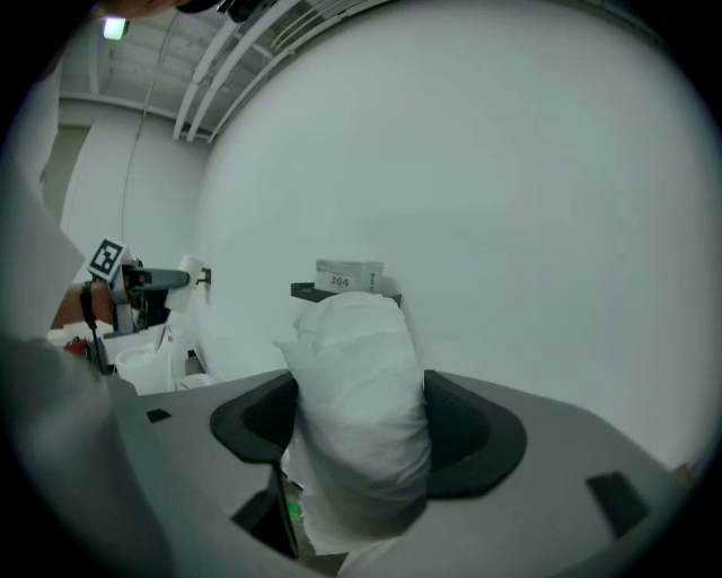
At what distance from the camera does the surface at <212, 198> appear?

Roughly 90.7 centimetres.

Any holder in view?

Yes.

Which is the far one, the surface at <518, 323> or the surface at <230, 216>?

My answer is the surface at <230, 216>.

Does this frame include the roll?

Yes.

